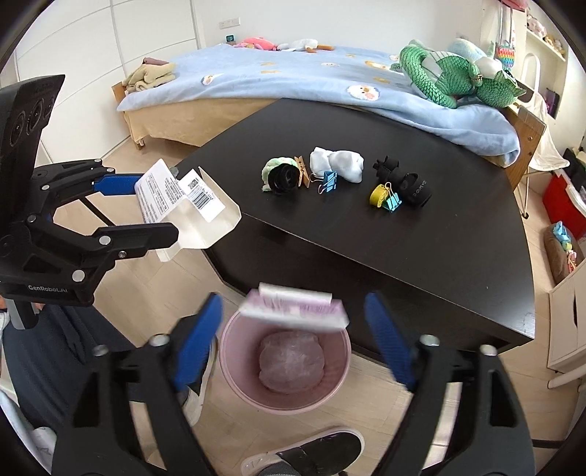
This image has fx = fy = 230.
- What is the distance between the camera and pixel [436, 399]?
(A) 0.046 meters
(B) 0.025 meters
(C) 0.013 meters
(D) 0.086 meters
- A
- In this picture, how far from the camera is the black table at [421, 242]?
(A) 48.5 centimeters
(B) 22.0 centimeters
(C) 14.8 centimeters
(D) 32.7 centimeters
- B
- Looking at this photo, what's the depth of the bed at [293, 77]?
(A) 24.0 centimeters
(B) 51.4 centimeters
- B
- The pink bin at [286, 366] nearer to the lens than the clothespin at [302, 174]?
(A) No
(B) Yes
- A
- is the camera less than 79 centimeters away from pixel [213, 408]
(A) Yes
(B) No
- A
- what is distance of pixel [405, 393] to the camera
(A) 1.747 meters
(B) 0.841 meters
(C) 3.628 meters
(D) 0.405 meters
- D
